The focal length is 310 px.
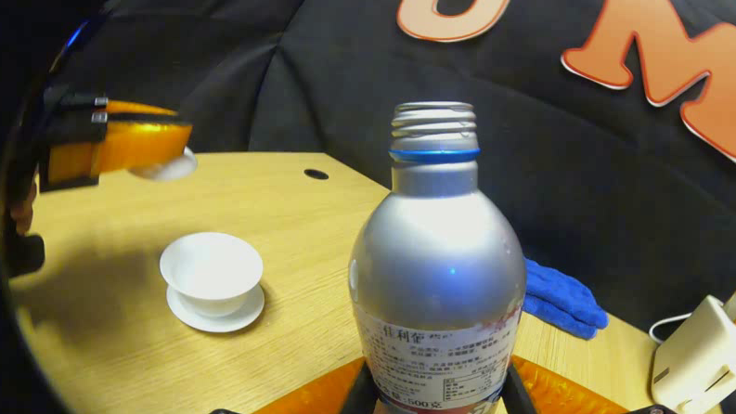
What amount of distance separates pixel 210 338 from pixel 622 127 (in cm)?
53.7

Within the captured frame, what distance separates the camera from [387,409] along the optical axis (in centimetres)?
10.2

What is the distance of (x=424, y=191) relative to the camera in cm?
8.1

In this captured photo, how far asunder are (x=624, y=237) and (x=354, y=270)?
450mm

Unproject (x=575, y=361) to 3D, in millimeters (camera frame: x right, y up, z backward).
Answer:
(224, -198, -230)

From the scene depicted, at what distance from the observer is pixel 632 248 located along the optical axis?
31.4cm

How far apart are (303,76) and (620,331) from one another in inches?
32.75

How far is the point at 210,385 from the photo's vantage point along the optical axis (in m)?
0.14

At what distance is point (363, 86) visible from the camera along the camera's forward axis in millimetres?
561

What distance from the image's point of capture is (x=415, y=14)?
47.0 cm

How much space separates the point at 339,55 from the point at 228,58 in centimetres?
36.3

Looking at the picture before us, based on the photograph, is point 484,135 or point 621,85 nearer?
point 621,85

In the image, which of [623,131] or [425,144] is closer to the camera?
[425,144]

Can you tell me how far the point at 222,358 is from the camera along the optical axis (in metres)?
0.17

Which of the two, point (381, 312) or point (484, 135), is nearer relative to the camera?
point (381, 312)

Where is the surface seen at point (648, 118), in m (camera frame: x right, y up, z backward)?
(0.368, 0.155, -0.254)

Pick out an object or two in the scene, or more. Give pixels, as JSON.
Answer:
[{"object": "uncovered white teacup", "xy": [213, 270]}, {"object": "silver water bottle", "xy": [437, 297]}, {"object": "white toaster", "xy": [707, 353]}, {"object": "lid", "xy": [165, 166]}]

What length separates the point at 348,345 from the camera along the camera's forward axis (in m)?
0.21
